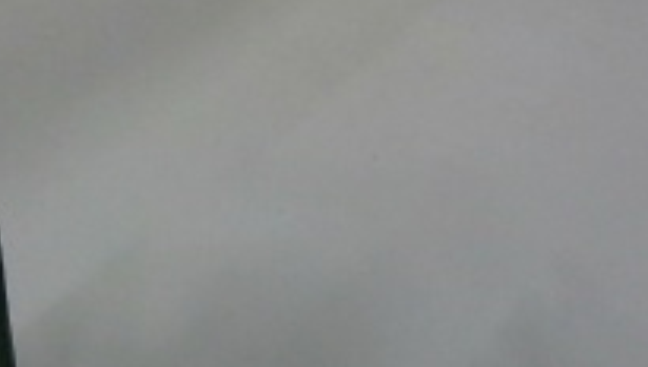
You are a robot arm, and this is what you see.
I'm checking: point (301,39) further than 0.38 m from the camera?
No.
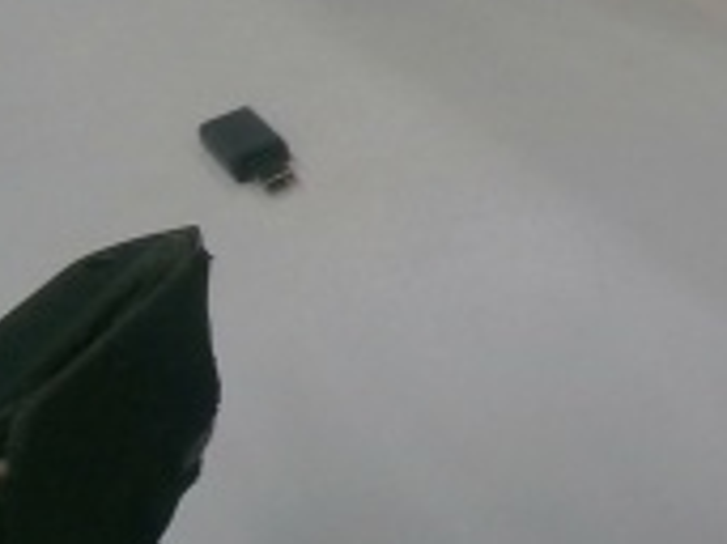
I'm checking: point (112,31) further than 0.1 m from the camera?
Yes.
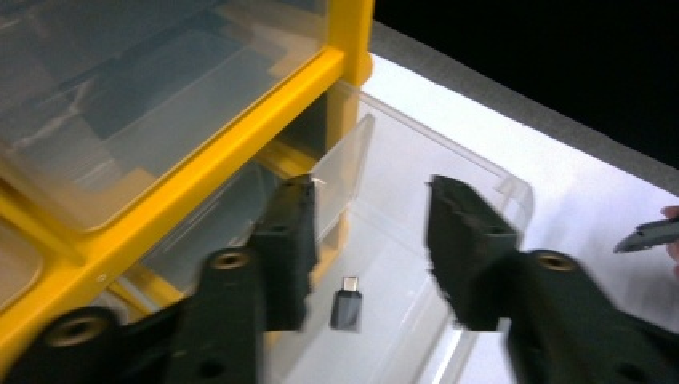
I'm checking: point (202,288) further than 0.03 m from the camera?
Yes.
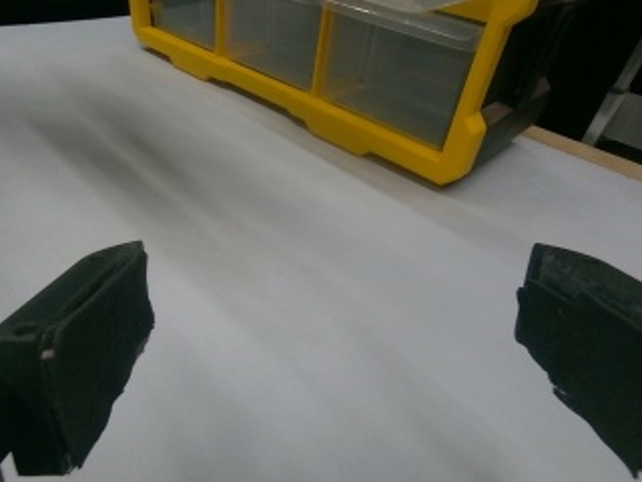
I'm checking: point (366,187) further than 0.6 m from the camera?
No.
